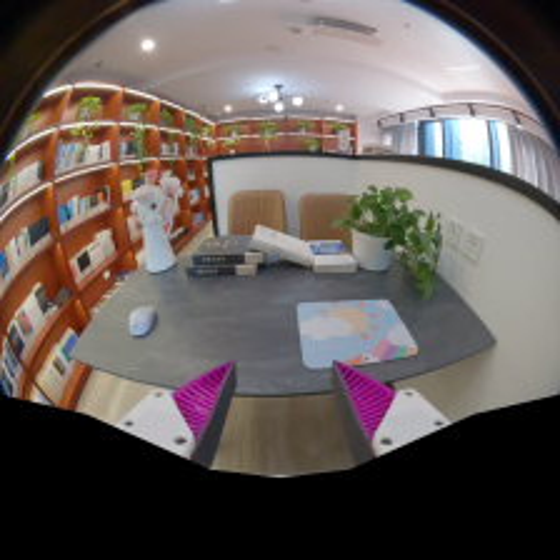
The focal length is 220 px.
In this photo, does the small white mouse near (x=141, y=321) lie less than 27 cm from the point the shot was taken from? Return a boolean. false
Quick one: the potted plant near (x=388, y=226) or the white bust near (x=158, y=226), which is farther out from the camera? white bust
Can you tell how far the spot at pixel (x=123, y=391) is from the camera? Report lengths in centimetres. 96.8
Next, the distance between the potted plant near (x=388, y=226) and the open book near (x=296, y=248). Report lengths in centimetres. 30.8
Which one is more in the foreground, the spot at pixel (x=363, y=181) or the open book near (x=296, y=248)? open book near (x=296, y=248)
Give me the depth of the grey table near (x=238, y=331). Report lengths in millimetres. 469
